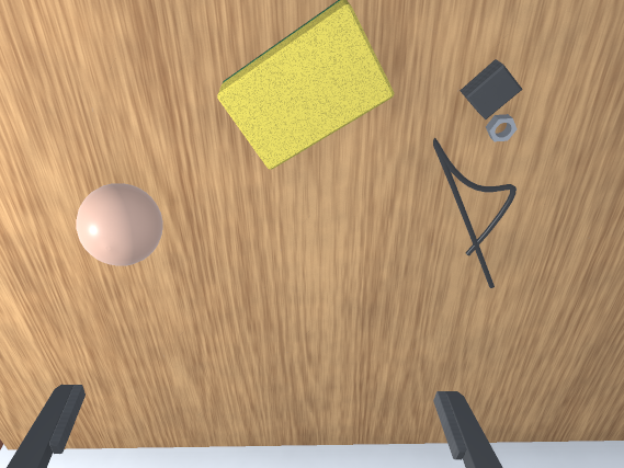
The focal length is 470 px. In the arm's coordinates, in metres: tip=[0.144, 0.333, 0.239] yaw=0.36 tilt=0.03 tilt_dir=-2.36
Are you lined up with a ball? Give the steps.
Ball: pixel (118, 224)
Spot straight below the gripper: (276, 91)
Error right in the image ≈ -0.125 m
Error up in the image ≈ -0.102 m
Image right, in the arm's axes = (cos(yaw), sin(yaw)) = (cos(0.36), sin(0.36)) = (0.936, 0.352)
Image up, in the arm's axes = (-sin(yaw), cos(yaw)) = (-0.352, 0.936)
Move = error right × image right + error up × image up = -0.125 × (0.936, 0.352) + (-0.102) × (-0.352, 0.936) = (-0.081, -0.139) m
New position = tip + move = (0.144, 0.333) + (-0.081, -0.139) = (0.063, 0.194) m
Distance to move = √((-0.081)² + (-0.139)²) = 0.161 m
Lined up (within 0.02 m)? 0.161 ≥ 0.02, so no
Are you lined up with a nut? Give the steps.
Nut: pixel (507, 130)
Spot straight below the gripper: (276, 91)
Error right in the image ≈ 0.194 m
Error up in the image ≈ -0.033 m
Image right, in the arm's axes = (cos(yaw), sin(yaw)) = (cos(0.36), sin(0.36)) = (0.936, 0.352)
Image up, in the arm's axes = (-sin(yaw), cos(yaw)) = (-0.352, 0.936)
Move = error right × image right + error up × image up = 0.194 × (0.936, 0.352) + (-0.033) × (-0.352, 0.936) = (0.193, 0.037) m
New position = tip + move = (0.144, 0.333) + (0.193, 0.037) = (0.337, 0.370) m
Distance to move = √(0.193² + 0.037²) = 0.197 m
Lined up (within 0.02 m)? 0.197 ≥ 0.02, so no
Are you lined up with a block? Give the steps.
Block: pixel (491, 89)
Spot straight below the gripper: (276, 91)
Error right in the image ≈ 0.165 m
Error up in the image ≈ 0.004 m
Image right, in the arm's axes = (cos(yaw), sin(yaw)) = (cos(0.36), sin(0.36)) = (0.936, 0.352)
Image up, in the arm's axes = (-sin(yaw), cos(yaw)) = (-0.352, 0.936)
Move = error right × image right + error up × image up = 0.165 × (0.936, 0.352) + 0.004 × (-0.352, 0.936) = (0.153, 0.062) m
New position = tip + move = (0.144, 0.333) + (0.153, 0.062) = (0.297, 0.395) m
Distance to move = √(0.153² + 0.062²) = 0.165 m
Lined up (within 0.02 m)? 0.165 ≥ 0.02, so no
